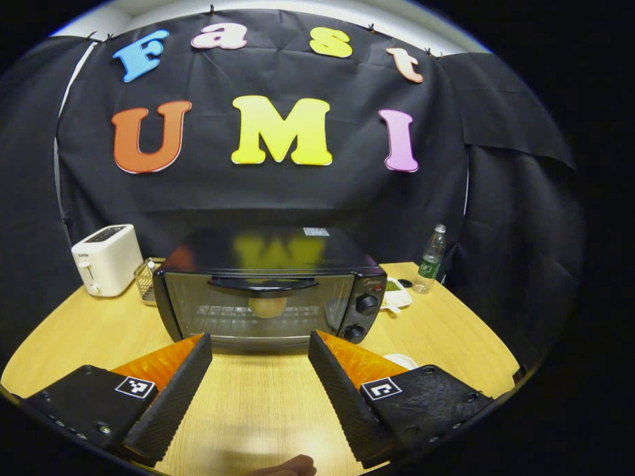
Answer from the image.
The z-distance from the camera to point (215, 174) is 61.5cm.
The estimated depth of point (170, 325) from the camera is 25.7cm.
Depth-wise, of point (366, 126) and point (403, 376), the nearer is point (403, 376).
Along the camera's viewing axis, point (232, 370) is 27.6cm out.
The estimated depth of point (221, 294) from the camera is 26.3cm.
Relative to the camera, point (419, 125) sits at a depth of 73.8cm.
